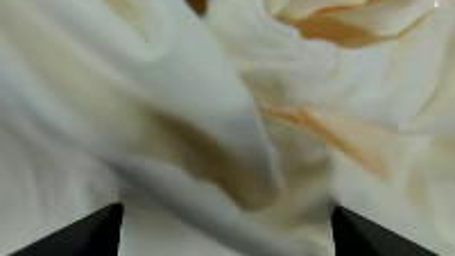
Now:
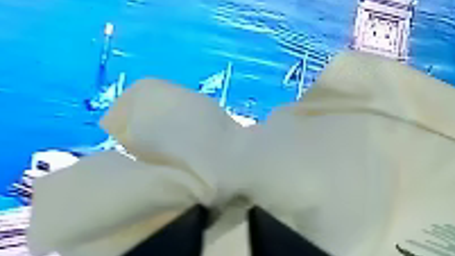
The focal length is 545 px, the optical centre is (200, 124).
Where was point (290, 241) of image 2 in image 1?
on the gripper
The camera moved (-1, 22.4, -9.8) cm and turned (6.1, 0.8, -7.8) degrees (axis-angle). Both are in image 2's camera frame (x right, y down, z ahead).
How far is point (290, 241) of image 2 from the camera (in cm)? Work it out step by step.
Match in image 1: it moves with the camera, so can't triangulate
Depth ≈ 13.5 cm
